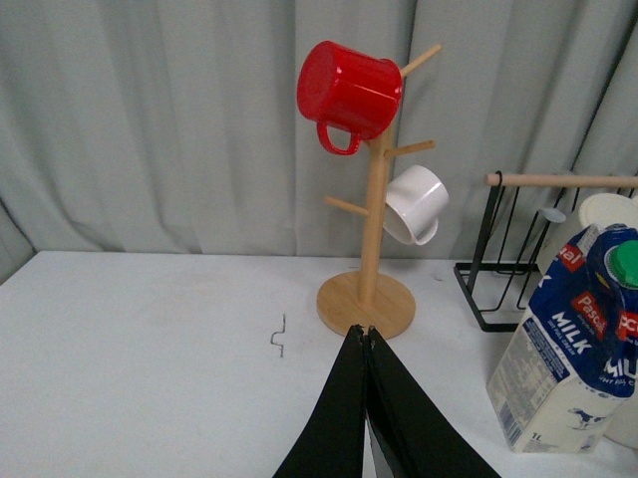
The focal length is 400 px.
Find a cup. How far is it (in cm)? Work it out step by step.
Location: (349, 90)
Opposite edges: (329, 152), (360, 53)
Span in the image = √((360 − 329)² + (152 − 53)²) = 104 px
Real span ≈ 8.4 cm
Depth = focal length × real span ÷ span in the image = 400 × 8.4 ÷ 104 = 32.3 cm
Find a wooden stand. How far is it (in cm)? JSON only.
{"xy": [364, 298], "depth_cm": 49.6}
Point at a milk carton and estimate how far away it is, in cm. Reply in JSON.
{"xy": [563, 375], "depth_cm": 29.7}
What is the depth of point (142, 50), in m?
0.430
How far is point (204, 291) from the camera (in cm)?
54.2
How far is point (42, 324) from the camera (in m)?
0.487
